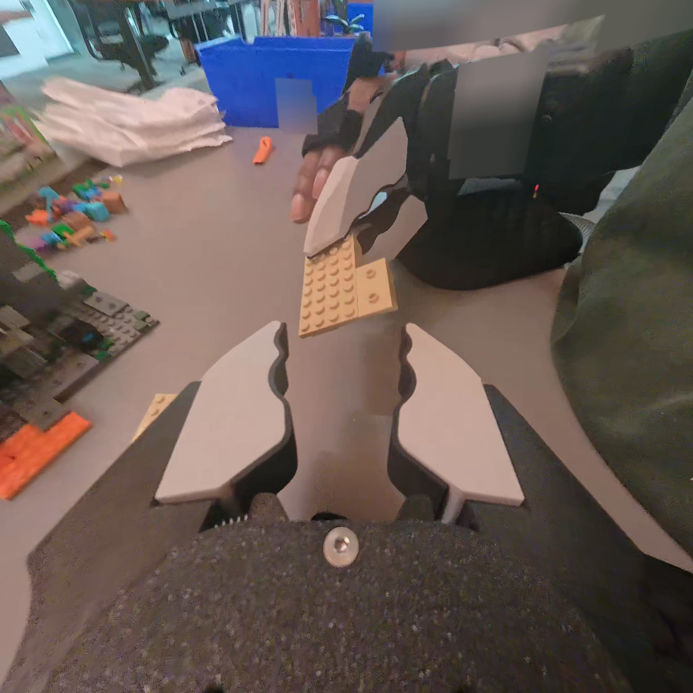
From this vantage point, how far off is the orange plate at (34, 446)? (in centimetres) 16.9 cm
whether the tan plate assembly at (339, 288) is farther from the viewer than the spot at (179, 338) No
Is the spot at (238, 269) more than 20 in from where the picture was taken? No
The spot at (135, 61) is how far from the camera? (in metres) 2.309 m
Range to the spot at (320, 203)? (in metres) 0.161 m
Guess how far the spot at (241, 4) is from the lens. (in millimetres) 3379 mm
